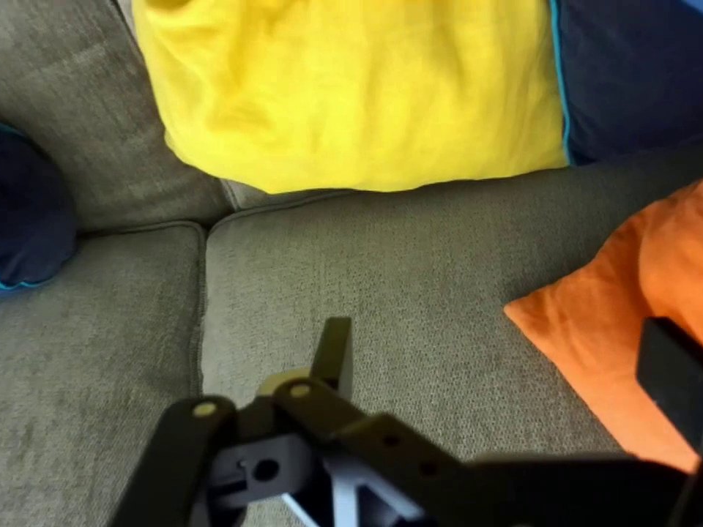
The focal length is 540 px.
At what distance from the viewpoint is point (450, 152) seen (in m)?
0.418

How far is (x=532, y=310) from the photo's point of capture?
15.88 inches

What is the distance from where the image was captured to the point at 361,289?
19.00 inches

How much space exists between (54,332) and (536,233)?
1.568 ft

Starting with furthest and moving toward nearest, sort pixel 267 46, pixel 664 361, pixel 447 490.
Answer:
1. pixel 267 46
2. pixel 664 361
3. pixel 447 490

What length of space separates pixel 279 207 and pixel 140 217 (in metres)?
0.169

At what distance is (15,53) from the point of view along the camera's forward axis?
522 mm

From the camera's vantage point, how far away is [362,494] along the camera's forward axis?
96mm

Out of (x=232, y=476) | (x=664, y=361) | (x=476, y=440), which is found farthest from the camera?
(x=476, y=440)

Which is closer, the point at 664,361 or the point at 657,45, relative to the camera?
the point at 664,361

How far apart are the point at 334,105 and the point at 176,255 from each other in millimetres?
318

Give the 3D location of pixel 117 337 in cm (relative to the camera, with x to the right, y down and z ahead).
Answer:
(-23.2, 7.4, 55.7)

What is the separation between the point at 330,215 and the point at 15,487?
374 millimetres

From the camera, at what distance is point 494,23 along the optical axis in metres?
0.340

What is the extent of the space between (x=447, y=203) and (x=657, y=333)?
14.45 inches

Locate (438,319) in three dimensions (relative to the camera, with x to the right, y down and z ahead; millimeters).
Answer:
(73, 47, 447)

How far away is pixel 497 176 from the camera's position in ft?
1.550

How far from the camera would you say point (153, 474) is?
9.2cm

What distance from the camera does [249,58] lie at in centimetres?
37.4

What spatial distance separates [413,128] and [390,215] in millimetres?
136

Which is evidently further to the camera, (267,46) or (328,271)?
(328,271)

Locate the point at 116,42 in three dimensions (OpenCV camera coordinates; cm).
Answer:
(-21.7, -20.6, 52.2)
